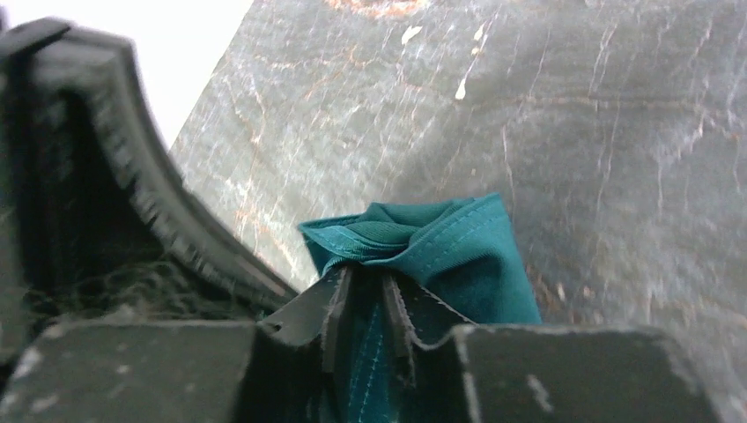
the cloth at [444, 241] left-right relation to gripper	right
